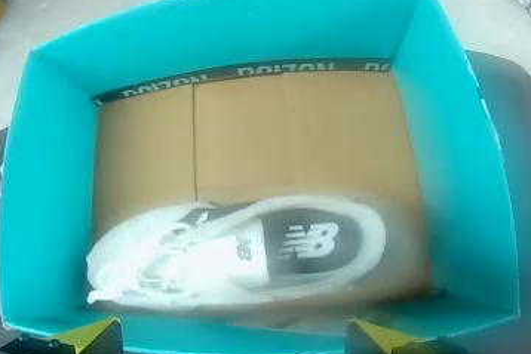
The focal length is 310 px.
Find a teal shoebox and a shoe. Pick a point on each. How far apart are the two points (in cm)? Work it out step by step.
Teal shoebox: pixel (387, 21), depth ≈ 24.7 cm
Shoe: pixel (193, 255), depth ≈ 24.4 cm
Offset in the image plane ≈ 29.2 cm
Depth offset = 24.7 − 24.4 = 0.3 cm
Distance = √(offset in the image plane² + depth offset²) = √(29.2² + 0.3²) = 29.2 cm
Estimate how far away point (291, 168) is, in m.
0.333
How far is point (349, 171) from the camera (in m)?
0.321
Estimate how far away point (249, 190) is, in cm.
33.8
